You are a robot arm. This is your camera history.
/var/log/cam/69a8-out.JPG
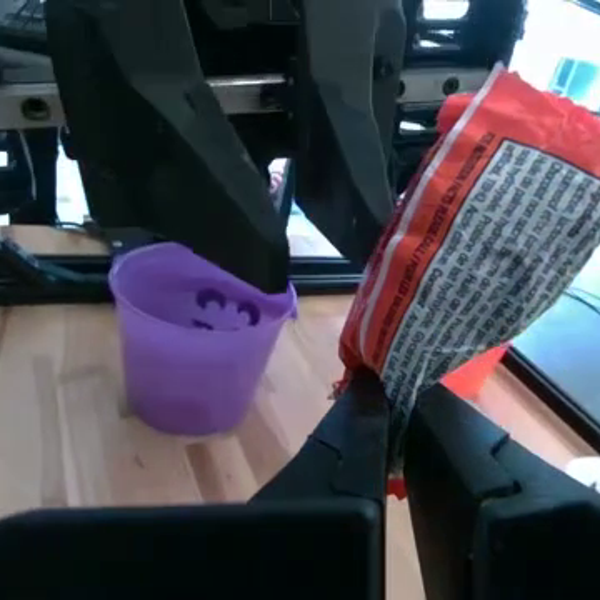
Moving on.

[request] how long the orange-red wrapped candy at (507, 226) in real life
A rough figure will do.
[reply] 2 inches.
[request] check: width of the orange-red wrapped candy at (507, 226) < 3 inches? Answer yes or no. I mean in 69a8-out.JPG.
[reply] Yes.
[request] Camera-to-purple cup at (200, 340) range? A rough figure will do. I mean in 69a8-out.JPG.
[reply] 16 inches.
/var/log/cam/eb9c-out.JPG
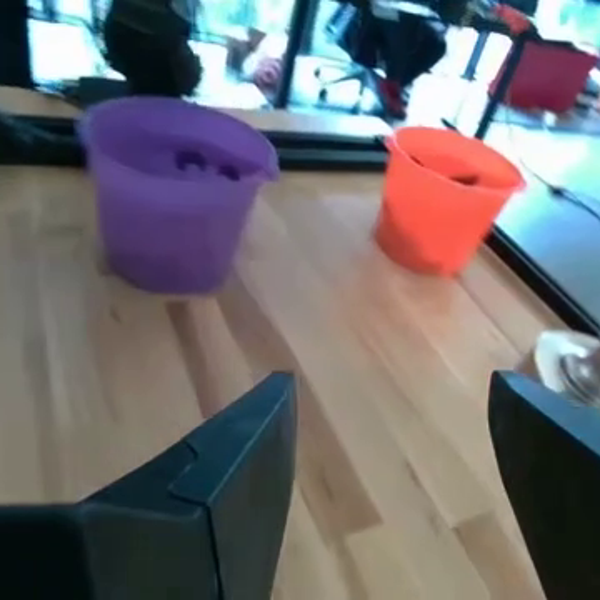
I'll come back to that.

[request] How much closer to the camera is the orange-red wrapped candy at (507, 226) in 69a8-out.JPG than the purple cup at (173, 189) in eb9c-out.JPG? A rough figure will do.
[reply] 12 inches.
